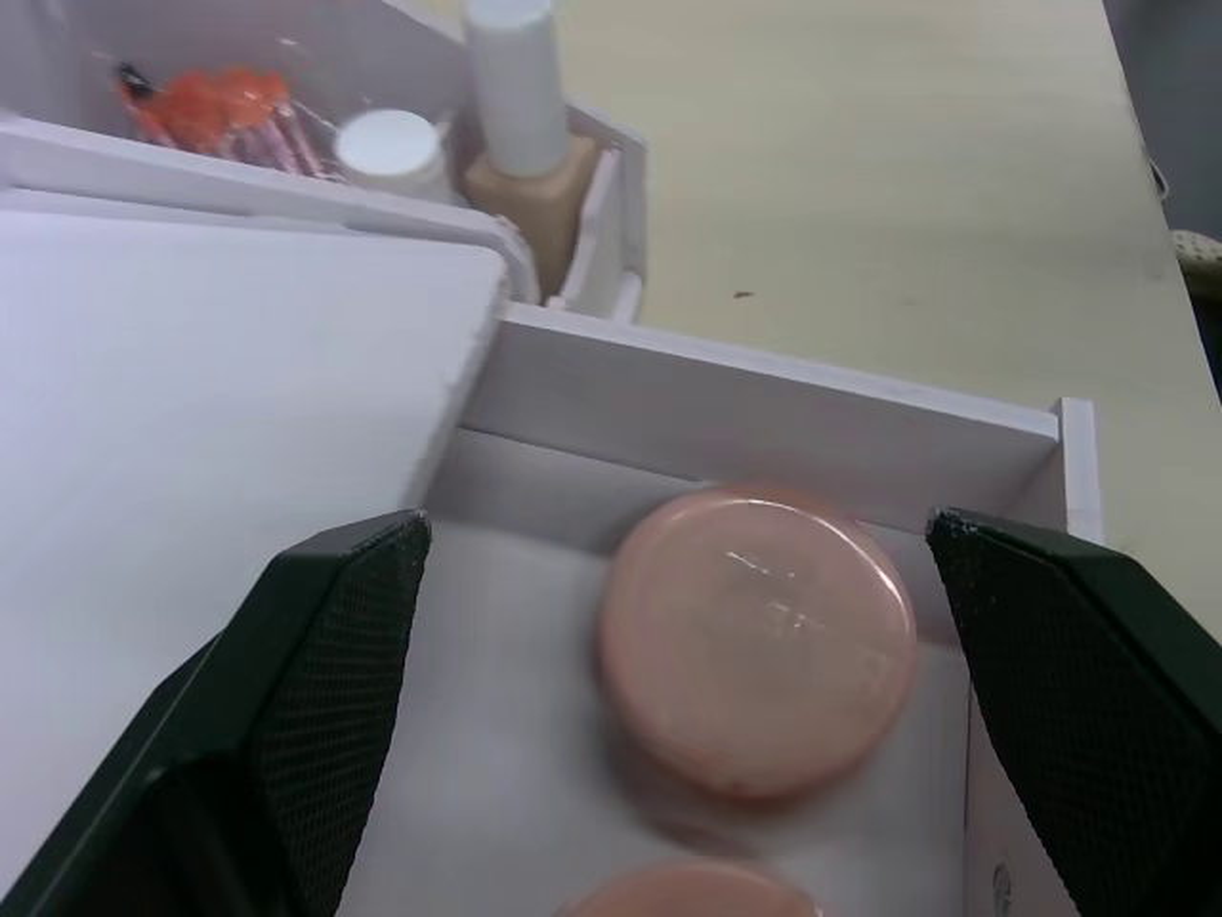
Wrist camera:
Before I pick it up, is the pink compact at <757, 629> wider than 100 millimeters? Return JSON.
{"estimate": false}

Find the distance between the beige bottle at <531, 172> and the pink compact at <757, 629>. Measure in mm. Return JSON.
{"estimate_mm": 143}

Distance of the beige bottle at <531, 172> from the lens? Measure in mm. Return JSON.
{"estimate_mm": 209}

